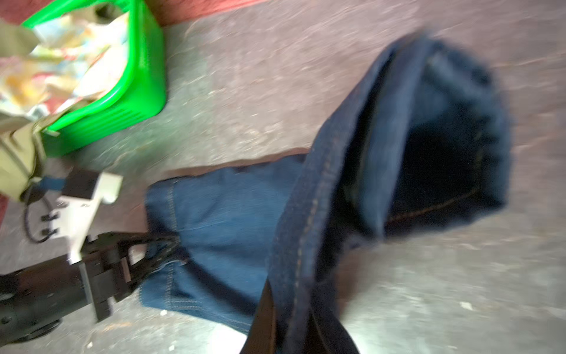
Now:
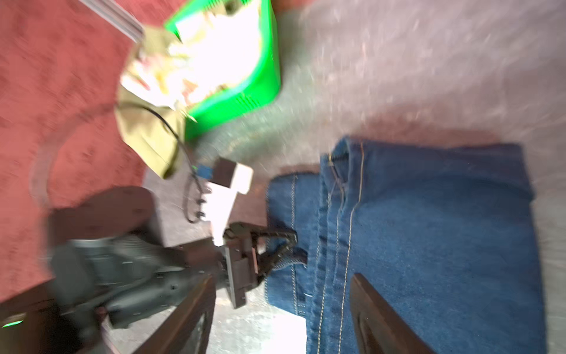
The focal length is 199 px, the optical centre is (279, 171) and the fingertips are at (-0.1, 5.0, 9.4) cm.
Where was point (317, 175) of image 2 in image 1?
[194, 177]
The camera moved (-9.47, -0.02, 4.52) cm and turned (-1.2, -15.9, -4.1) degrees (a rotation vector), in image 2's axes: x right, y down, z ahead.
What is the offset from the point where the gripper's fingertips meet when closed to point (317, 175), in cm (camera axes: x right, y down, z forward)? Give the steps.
Match in image 1: (194, 177)
Lens distortion: small
Without the rotation = (194, 177) rotated by (1.2, 15.9, 4.1) degrees = (254, 169)
Disparity in x = 254 - 317 = -63 px
Pixels from centre = 254 - 279 = -25 px
Depth = (focal length × move right - pixels from centre × move ahead) / disparity = (199 × (-9.47) - (-25) × 4.52) / (-63) = (-1884.53 - (-113)) / (-63) = -1771.53 / (-63) = 28.1 cm
Right of the camera = (x - centre x) × depth / focal length = (317 - 279) × 28.1 / 199 = 5.4 cm
Down from the camera = (y - centre y) × depth / focal length = (175 - 171) × 28.1 / 199 = 0.6 cm
From the fingertips = (right, down, depth) - fingertips = (5.4, 0.6, 28.1) - (-0.1, 5.0, 9.4) = (5.5, -4.4, 18.7) cm
Would the fingertips close on that exact spot? no
